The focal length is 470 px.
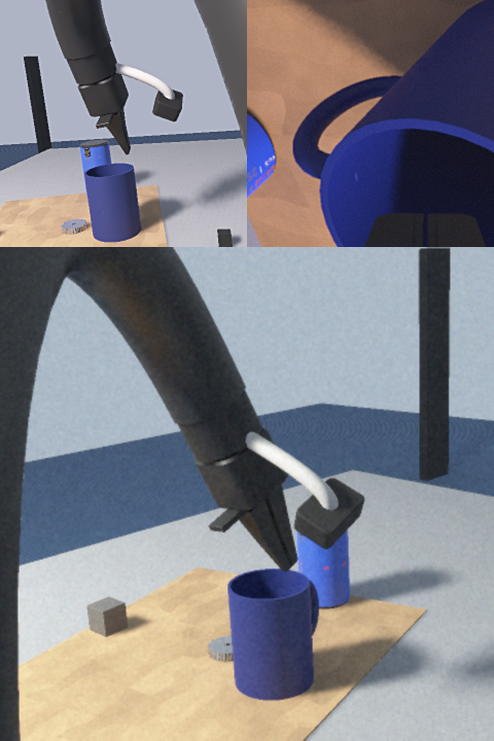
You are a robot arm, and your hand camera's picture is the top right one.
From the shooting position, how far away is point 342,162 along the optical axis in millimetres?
156

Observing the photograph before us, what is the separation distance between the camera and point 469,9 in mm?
211

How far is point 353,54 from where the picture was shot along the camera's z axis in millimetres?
263

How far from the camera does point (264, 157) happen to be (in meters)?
0.326

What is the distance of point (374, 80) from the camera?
0.733 feet

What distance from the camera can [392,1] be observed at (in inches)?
9.18

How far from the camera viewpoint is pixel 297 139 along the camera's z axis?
0.190m

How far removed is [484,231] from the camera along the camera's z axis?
19.5 cm

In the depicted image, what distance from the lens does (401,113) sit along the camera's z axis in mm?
128
